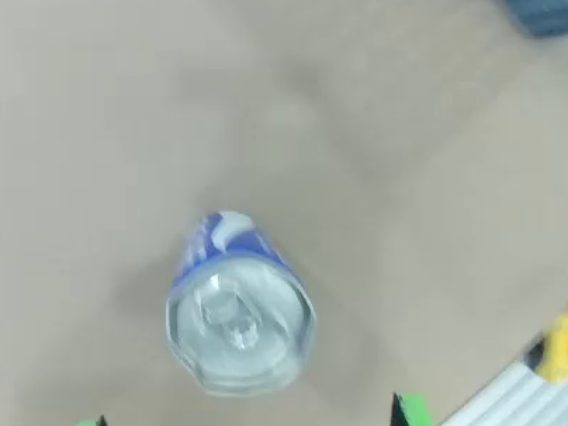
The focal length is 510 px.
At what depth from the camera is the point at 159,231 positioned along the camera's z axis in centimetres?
28.9

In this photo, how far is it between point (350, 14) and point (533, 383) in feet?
1.435

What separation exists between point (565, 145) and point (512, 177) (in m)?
0.052

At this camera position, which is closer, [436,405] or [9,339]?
[9,339]

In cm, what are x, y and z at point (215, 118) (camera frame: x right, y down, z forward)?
(-3.8, -5.4, 28.5)

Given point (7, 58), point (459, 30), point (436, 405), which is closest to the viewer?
point (7, 58)

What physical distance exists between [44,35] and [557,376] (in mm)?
519

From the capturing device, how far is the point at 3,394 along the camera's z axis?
28.7 centimetres

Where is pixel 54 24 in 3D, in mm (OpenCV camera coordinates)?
(-130, -113, 264)

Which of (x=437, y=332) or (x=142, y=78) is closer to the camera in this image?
(x=142, y=78)

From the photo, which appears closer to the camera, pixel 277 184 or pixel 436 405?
pixel 277 184

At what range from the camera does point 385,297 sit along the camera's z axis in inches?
12.37

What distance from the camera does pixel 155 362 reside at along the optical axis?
0.980ft

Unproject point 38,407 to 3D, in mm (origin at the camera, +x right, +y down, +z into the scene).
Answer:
(-160, 126, 291)

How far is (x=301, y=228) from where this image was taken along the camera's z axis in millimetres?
300

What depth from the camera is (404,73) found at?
296 mm

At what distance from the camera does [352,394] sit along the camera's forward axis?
0.320m

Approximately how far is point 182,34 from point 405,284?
20.2 cm

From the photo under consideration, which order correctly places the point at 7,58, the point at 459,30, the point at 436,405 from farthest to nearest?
the point at 436,405 → the point at 459,30 → the point at 7,58

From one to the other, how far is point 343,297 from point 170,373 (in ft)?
0.385

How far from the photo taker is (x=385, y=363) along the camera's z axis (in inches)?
12.62

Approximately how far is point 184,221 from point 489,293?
20.6cm

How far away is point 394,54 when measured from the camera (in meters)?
0.294
